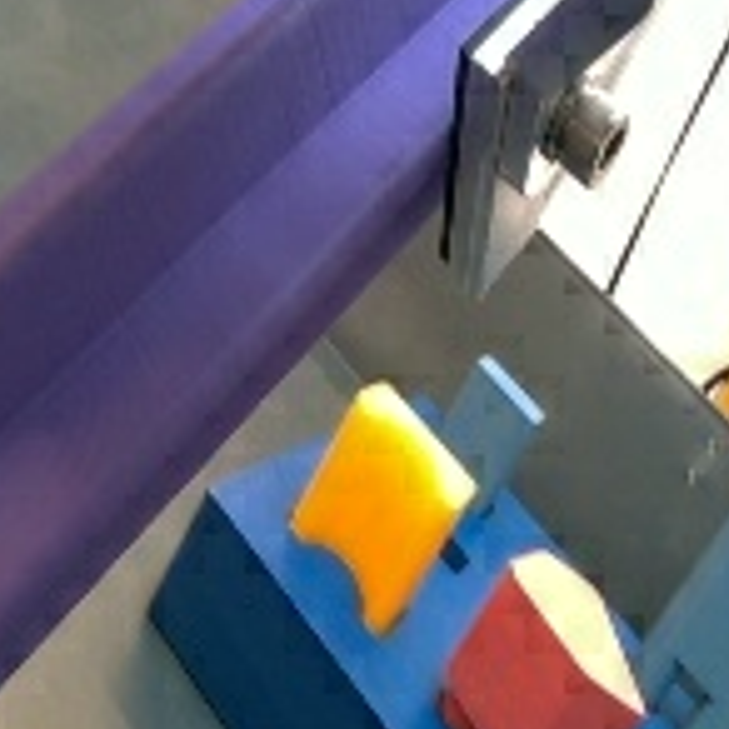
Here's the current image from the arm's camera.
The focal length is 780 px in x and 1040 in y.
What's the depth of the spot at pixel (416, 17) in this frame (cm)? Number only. 12.7
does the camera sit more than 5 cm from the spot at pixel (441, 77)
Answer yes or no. yes
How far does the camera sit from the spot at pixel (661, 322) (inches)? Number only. 23.8
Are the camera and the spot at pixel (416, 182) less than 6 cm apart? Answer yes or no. no
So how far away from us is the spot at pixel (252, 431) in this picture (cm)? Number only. 44.4
